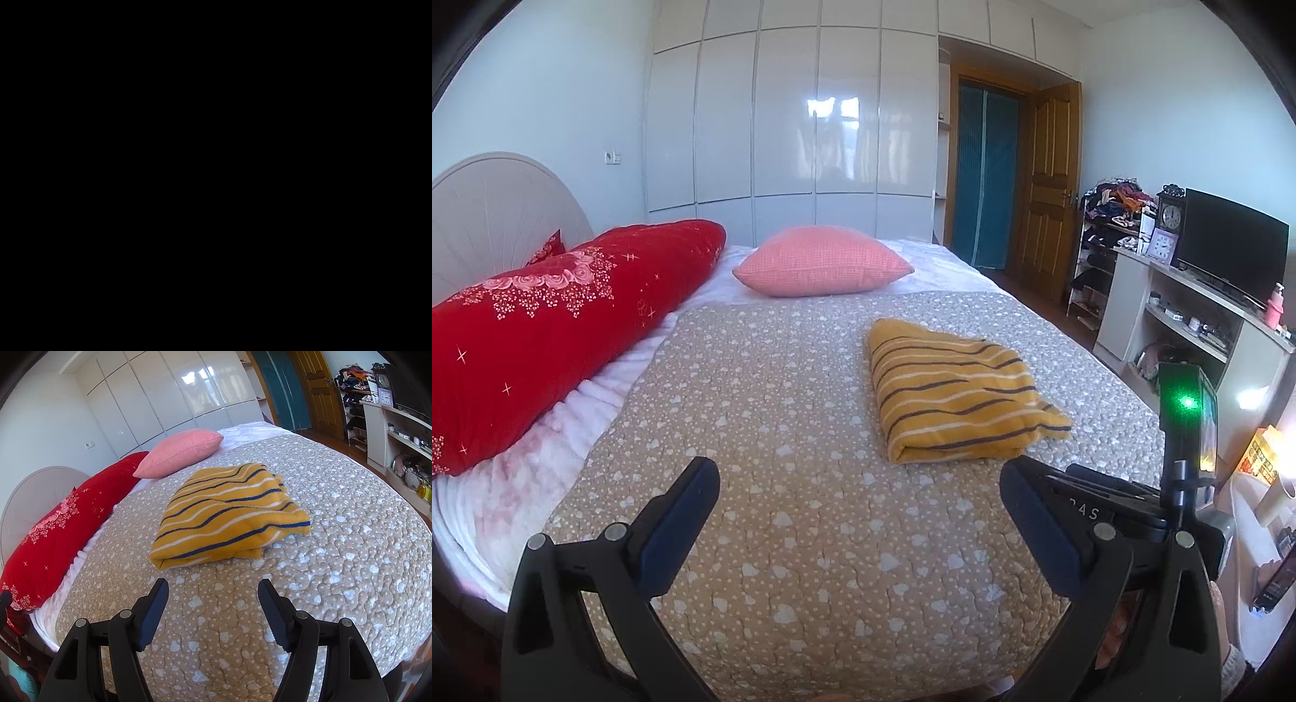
The beige heart-patterned bedspread at <783, 433> has a depth from the camera of 38.4 cm.
The wooden door at <1048, 189> has a depth from the camera of 236.6 cm.
The pink cushion at <821, 262> has a depth from the camera of 74.0 cm.
The surface at <1072, 154> has a depth from the camera of 191.1 cm.
The surface at <747, 540> has a depth from the camera of 25.1 cm.
The surface at <659, 289> has a depth from the camera of 61.3 cm.
Measured from the camera, the surface at <984, 491> is 30.8 cm away.
